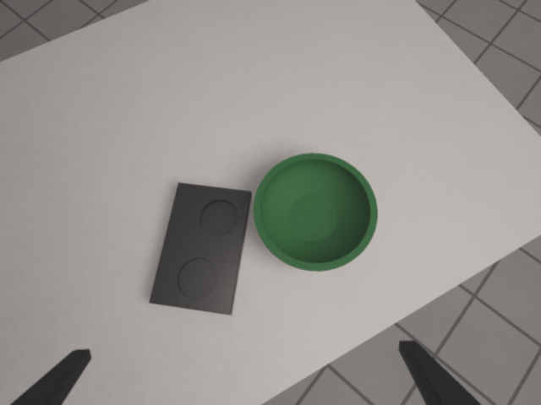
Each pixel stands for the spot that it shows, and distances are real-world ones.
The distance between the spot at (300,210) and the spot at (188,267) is 9.1 cm.
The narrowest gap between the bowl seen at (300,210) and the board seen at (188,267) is 0.8 cm.
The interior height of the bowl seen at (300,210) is 2.1 cm.
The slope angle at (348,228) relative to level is 29°.
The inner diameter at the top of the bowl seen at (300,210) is 7.5 cm.
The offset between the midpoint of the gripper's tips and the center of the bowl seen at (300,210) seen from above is 9.2 cm.
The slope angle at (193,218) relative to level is 0°.
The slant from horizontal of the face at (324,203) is 0°.
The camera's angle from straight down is 19°.
